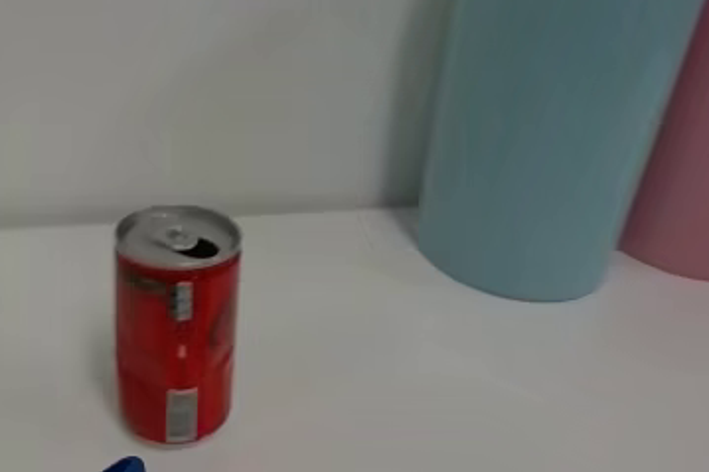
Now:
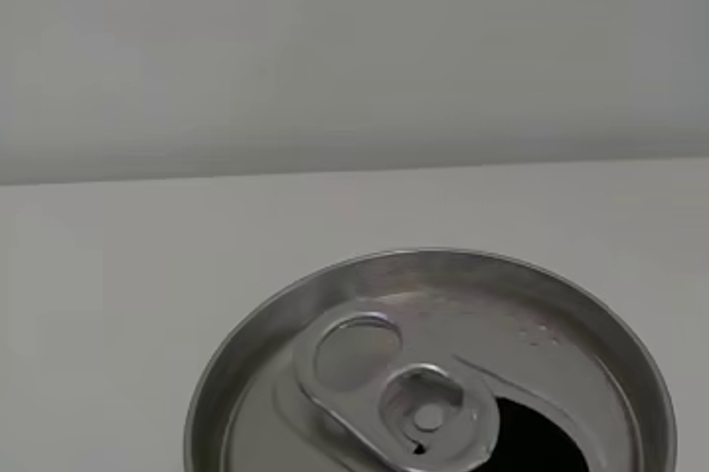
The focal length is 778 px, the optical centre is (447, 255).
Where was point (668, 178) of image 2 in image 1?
[297, 222]
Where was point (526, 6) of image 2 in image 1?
[213, 134]
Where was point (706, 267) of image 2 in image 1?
[313, 258]
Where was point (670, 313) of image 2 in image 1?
[294, 277]
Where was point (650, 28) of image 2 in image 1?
[279, 145]
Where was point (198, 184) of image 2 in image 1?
[22, 232]
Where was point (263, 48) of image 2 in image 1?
[66, 155]
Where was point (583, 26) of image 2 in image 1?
[244, 144]
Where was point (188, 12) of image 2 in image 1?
[23, 135]
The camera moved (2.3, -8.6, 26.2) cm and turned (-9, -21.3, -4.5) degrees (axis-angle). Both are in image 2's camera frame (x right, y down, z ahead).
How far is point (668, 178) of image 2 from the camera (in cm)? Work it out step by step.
In image 1: (297, 222)
Lens distortion: small
With the camera's turn undone = (297, 222) rotated by (9, 21.3, 4.5) degrees = (598, 96)
Shift in y = 96 - 178 = -82 px
Pixels from centre = 96 - 255 = -159 px
Depth = (focal length * move down - pixels from centre * move ahead) / shift = (778 * (-8.6) - (-159) * 26.2) / (-82) = (-6690.8 - (-4165.8)) / (-82) = -2525 / (-82) = 30.8 cm
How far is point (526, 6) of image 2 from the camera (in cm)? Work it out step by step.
In image 1: (213, 134)
Lens distortion: small
With the camera's turn undone = (213, 134) rotated by (9, 21.3, 4.5) degrees = (521, 4)
Shift in x = 521 - 526 = -5 px, too small to triangulate
Estimated depth: about 27.4 cm
